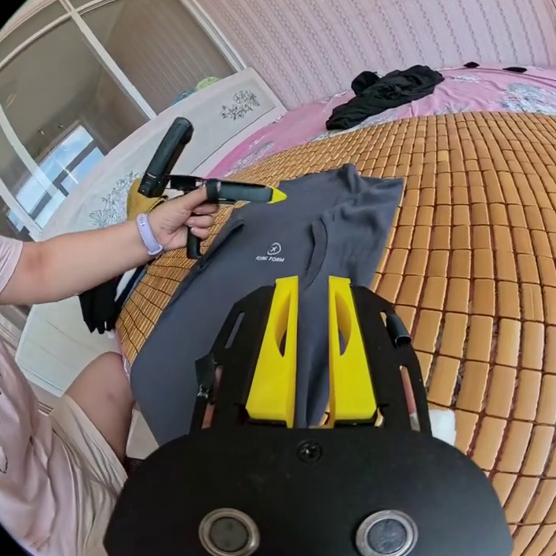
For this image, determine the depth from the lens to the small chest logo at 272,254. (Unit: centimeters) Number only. 31.5
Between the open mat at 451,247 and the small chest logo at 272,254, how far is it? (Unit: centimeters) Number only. 22.8
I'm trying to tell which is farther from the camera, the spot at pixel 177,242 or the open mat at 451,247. spot at pixel 177,242
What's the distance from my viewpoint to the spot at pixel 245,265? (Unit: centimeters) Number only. 33.7
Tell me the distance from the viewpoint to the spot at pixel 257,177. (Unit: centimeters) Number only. 62.0
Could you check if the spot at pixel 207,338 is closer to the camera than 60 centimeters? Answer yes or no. yes
